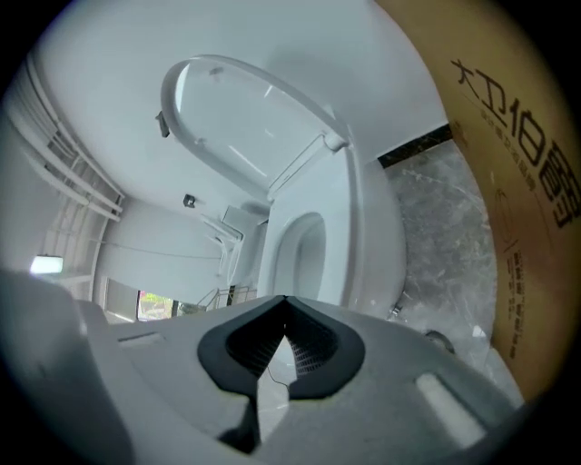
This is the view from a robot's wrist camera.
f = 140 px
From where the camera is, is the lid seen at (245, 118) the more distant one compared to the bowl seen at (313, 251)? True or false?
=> False
